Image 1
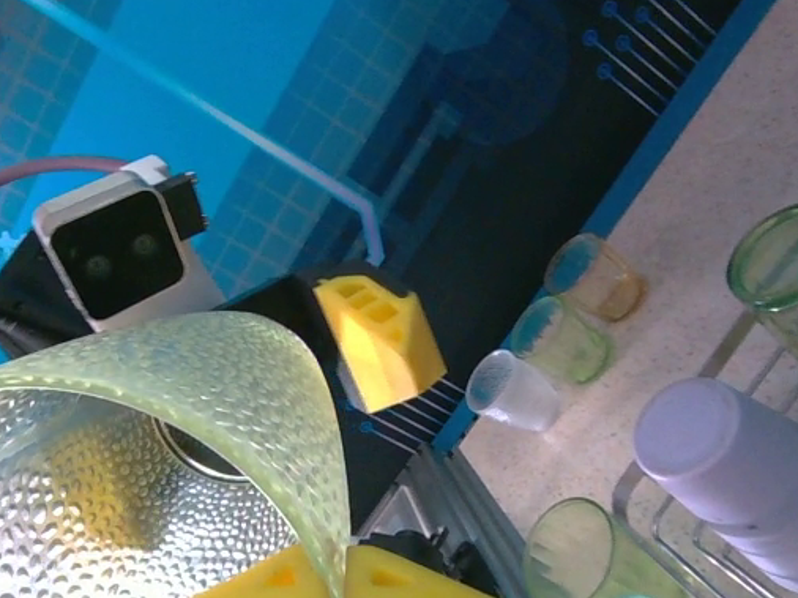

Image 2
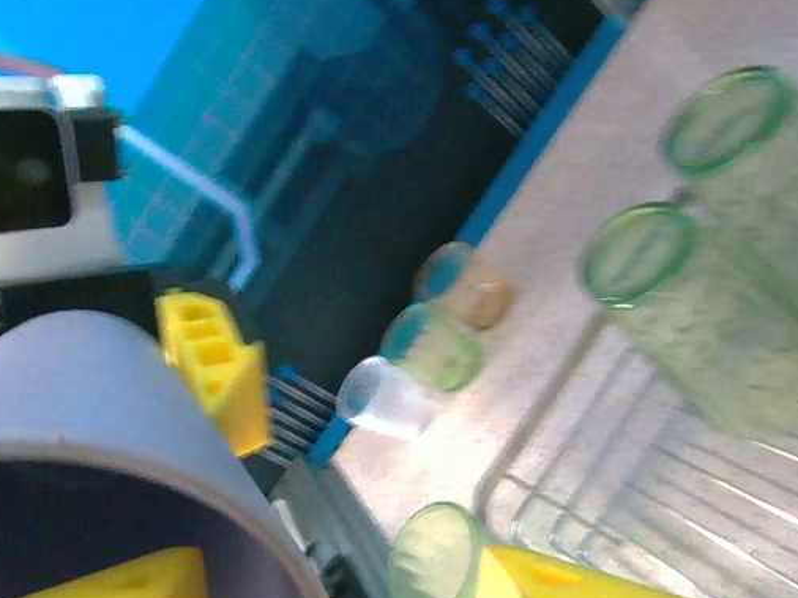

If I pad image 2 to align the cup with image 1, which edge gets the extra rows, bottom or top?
bottom
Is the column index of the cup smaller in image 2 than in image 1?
yes
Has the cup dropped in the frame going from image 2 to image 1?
no
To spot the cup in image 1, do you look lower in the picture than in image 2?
no
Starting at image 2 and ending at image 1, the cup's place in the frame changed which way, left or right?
right
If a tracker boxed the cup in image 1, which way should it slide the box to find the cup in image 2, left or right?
left
